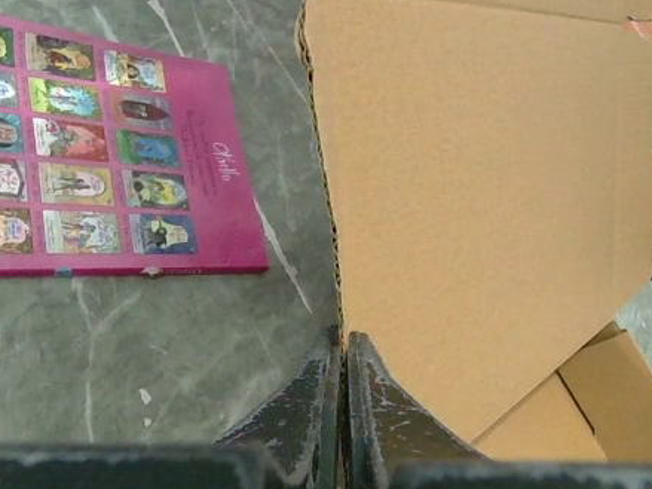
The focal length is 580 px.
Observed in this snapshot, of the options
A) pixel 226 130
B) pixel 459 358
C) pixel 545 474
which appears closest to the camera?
pixel 545 474

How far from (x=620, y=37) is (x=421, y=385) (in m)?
0.24

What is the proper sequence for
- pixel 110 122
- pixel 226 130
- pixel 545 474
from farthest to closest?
pixel 226 130 > pixel 110 122 > pixel 545 474

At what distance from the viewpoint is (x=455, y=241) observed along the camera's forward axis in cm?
22.3

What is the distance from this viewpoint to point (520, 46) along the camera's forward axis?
0.818ft

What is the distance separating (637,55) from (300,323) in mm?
253

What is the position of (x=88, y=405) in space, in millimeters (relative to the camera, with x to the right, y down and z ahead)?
(-95, 64, 233)

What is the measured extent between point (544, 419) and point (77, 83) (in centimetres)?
34.1

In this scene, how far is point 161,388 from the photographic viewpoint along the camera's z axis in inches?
9.93

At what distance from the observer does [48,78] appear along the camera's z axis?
287 millimetres

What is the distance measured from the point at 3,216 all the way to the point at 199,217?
3.43 inches

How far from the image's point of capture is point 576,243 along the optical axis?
30.5 cm

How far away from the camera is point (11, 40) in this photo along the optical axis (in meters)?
0.28

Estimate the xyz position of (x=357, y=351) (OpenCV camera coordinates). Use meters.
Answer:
(0.007, 0.024, 0.128)

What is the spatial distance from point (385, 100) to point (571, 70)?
0.466 ft

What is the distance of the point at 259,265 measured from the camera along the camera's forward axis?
30.6 centimetres

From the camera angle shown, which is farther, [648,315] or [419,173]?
[648,315]

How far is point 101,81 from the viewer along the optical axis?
303mm

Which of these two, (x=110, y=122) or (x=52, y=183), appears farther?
(x=110, y=122)

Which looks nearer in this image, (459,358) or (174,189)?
(459,358)

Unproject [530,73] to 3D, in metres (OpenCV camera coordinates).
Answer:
(0.091, -0.076, 0.257)

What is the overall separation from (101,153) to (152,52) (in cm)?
8.0

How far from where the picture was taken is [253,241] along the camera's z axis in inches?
12.23
